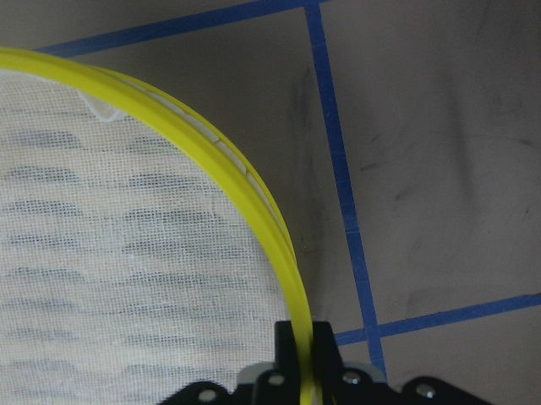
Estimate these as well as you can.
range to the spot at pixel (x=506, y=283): 0.282 m.
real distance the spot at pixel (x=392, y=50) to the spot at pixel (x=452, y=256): 0.150 m.
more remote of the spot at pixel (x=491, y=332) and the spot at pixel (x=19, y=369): The spot at pixel (x=491, y=332).
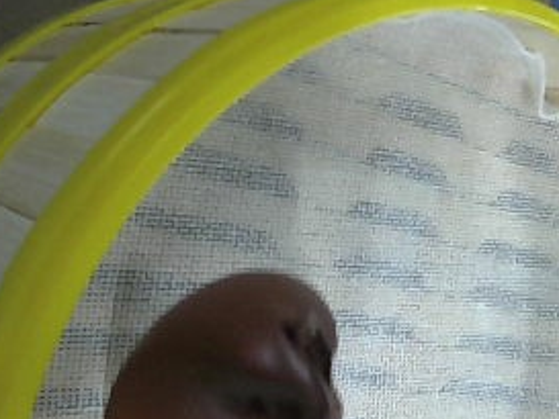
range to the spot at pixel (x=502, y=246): 0.270 m.
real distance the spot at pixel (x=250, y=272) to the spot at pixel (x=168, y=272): 0.019 m.
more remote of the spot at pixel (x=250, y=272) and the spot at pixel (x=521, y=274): The spot at pixel (x=521, y=274).
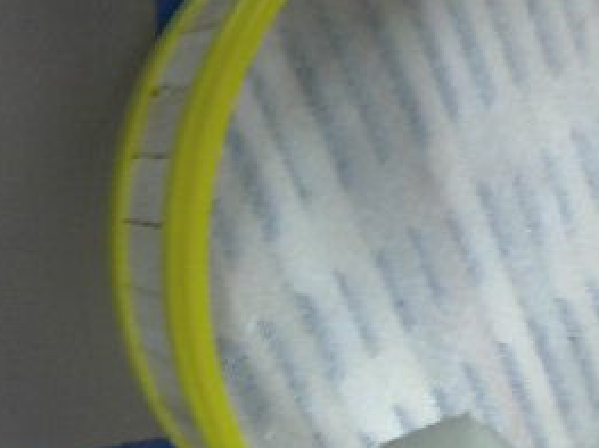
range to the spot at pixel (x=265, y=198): 0.304 m.
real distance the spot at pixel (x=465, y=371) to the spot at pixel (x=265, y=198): 0.088 m.
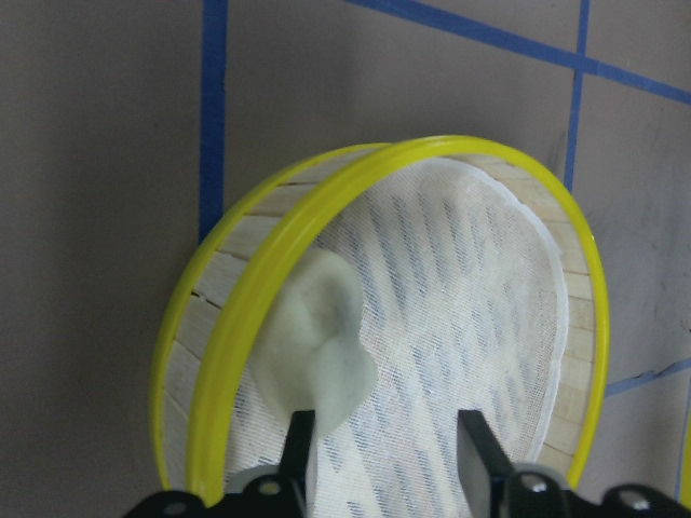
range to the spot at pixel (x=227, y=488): 0.118 m.
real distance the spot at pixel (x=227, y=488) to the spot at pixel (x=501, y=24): 0.273 m.
